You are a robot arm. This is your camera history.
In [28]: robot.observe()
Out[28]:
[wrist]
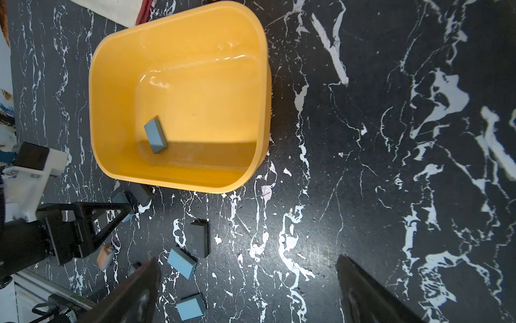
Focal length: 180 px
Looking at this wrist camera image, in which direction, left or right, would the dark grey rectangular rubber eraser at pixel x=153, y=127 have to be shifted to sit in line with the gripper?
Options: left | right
right

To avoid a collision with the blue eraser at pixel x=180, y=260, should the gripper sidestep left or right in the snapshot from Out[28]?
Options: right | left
right

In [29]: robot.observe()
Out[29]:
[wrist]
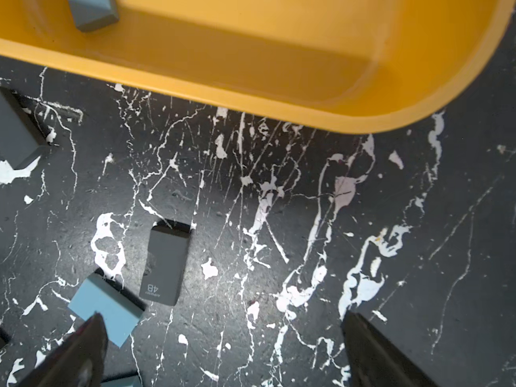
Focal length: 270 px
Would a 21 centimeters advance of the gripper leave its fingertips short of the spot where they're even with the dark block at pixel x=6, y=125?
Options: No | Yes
No

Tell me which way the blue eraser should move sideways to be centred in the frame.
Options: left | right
right

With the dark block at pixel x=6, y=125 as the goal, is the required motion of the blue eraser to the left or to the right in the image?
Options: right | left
left

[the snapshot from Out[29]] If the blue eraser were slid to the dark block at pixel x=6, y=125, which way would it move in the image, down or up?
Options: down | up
up

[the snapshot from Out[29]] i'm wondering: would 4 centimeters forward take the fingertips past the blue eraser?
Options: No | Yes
No

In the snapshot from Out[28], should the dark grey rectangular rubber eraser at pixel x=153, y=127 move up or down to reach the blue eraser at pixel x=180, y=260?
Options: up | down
down

